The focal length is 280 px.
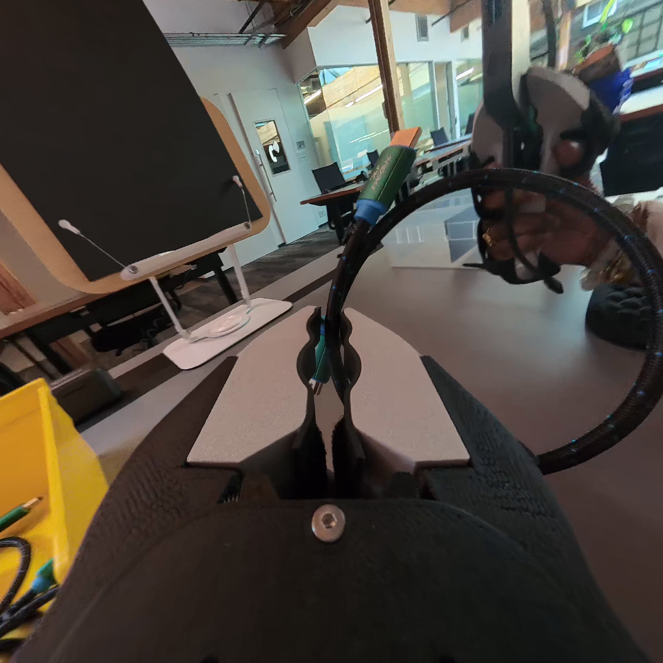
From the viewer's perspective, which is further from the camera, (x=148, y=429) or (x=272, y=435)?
(x=148, y=429)

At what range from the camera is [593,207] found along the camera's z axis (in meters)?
0.099

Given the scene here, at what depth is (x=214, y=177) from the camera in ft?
1.537

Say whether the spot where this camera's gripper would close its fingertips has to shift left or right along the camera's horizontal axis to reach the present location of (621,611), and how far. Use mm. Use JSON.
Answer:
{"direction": "right", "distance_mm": 124}

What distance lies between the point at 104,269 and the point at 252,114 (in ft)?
18.099

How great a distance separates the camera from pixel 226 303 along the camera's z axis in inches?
126.62

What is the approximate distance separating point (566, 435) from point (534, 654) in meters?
0.203

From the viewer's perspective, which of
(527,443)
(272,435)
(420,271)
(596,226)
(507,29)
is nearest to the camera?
(272,435)

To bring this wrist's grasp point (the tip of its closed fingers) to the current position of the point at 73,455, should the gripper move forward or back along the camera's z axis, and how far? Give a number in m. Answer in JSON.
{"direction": "forward", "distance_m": 0.059}

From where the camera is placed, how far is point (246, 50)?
430.3 cm

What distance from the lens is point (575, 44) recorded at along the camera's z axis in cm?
435.5

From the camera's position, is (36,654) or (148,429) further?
(148,429)

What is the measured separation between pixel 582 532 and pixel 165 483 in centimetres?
19.8

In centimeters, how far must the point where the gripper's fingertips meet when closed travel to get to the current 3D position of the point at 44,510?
34.7

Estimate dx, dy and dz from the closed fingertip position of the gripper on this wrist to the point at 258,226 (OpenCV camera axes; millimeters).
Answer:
(-134, -185, 372)

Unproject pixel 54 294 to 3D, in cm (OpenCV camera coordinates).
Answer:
(-356.4, -48.2, 358.2)

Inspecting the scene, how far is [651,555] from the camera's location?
0.130 meters

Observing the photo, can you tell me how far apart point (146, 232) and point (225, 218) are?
0.404ft

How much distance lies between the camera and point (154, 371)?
470 mm

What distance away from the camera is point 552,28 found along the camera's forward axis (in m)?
0.270

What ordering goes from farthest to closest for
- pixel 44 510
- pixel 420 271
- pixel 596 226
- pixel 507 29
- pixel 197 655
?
pixel 420 271 → pixel 44 510 → pixel 596 226 → pixel 507 29 → pixel 197 655

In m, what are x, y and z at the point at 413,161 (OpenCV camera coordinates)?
(0.034, -0.071, 0.117)

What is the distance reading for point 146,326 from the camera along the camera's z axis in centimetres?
157.9

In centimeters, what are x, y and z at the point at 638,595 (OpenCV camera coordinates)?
(13.4, 11.5, 12.1)

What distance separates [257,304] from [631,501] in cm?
57.7

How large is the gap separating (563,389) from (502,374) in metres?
0.042

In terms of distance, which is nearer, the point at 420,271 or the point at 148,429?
the point at 148,429
